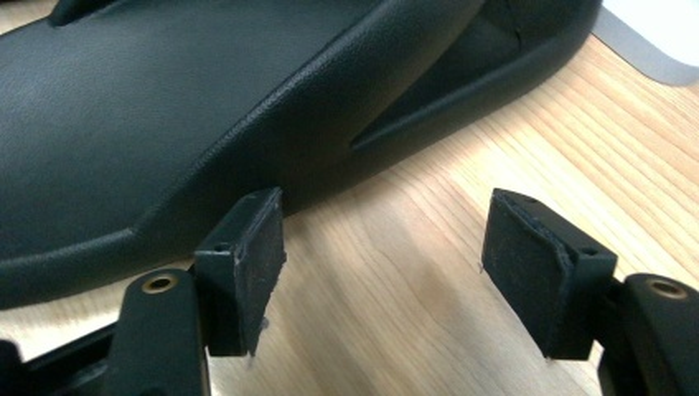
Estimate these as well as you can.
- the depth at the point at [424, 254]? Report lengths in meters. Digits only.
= 0.125
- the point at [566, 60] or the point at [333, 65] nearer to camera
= point at [333, 65]
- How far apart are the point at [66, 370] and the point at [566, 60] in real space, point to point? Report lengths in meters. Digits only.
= 0.182
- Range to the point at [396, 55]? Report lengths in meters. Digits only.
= 0.096
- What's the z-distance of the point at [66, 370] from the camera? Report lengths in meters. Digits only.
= 0.061
